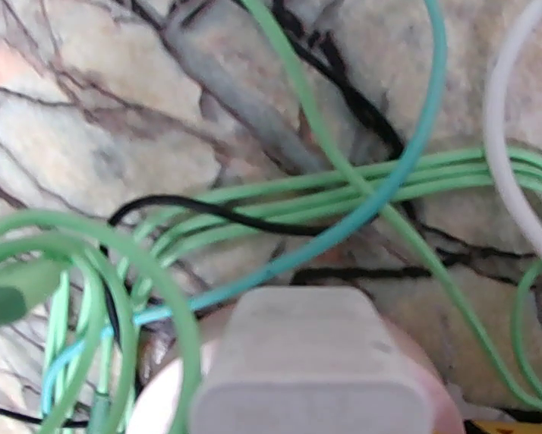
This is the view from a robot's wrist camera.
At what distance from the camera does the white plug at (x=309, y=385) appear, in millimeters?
about 58 mm

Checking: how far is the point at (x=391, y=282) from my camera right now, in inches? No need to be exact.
about 6 in

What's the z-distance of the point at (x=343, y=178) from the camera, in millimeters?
about 144 mm

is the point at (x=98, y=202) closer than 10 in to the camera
yes

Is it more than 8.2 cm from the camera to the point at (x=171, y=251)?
yes

